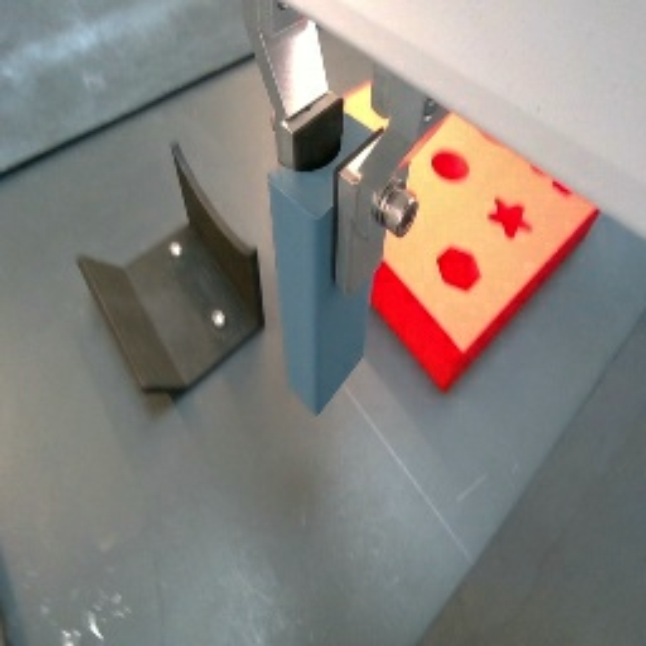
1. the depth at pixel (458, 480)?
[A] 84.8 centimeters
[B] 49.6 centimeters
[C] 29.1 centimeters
[C]
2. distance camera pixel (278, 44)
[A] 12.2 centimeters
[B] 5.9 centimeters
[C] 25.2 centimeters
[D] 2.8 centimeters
[A]
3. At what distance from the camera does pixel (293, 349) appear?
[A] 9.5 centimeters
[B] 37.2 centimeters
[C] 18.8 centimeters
[C]
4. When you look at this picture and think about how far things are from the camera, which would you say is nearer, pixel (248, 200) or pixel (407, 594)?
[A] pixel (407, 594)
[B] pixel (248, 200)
[A]
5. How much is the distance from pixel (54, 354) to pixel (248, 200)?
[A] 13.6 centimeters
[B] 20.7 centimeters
[B]
